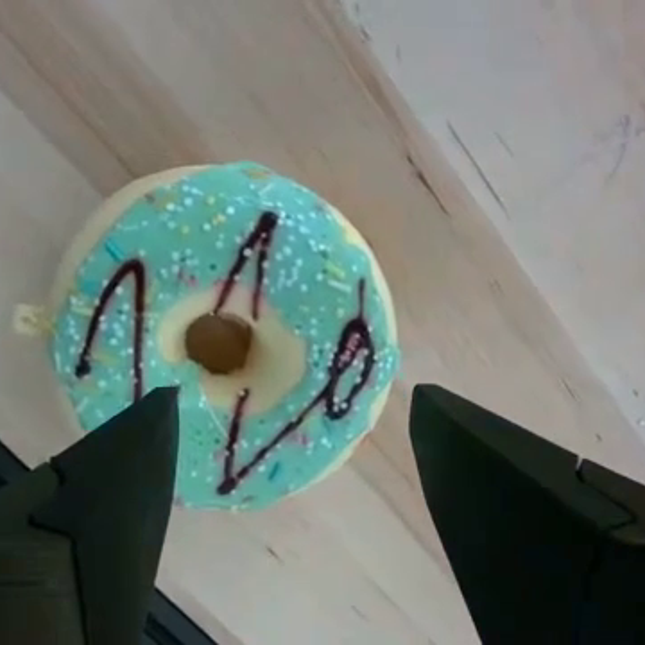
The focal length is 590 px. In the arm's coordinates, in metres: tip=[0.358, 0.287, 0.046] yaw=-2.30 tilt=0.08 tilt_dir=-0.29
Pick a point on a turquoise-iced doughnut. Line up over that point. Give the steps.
Turquoise-iced doughnut: at (226, 330)
Where the gripper would land: (304, 377)
Error right in the picture ~ -0.017 m
Error up in the picture ~ 0.009 m
Picture right, in the arm's axes = (cos(yaw), sin(yaw)) = (cos(-2.30), sin(-2.30)) = (-0.666, -0.746)
Picture up, in the arm's axes = (-sin(yaw), cos(yaw)) = (0.746, -0.666)
Move = error right * picture right + error up * picture up = -0.017 * (-0.666, -0.746) + 0.009 * (0.746, -0.666) = (0.018, 0.007) m
New position = tip + move = (0.358, 0.287) + (0.018, 0.007) = (0.376, 0.294) m
Distance to move = sqrt(0.018**2 + 0.007**2) = 0.019 m
Lined up before moving (within 0.02 m)? 0.019 < 0.02, so yes
